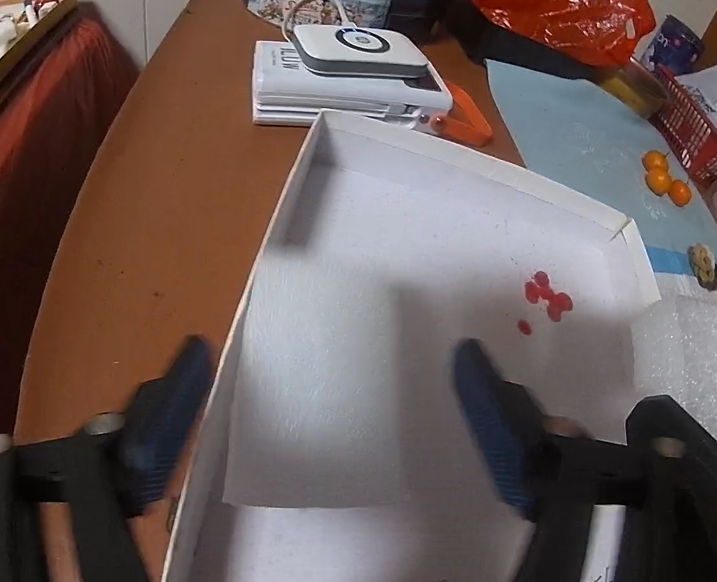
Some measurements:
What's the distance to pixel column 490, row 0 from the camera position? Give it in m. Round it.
around 0.39 m
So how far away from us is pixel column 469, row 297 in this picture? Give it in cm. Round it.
around 24 cm
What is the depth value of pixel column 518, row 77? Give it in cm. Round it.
around 40 cm
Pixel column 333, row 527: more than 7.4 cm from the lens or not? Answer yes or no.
yes
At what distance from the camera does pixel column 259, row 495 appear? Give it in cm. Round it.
around 14 cm
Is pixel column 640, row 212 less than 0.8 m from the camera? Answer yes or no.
yes
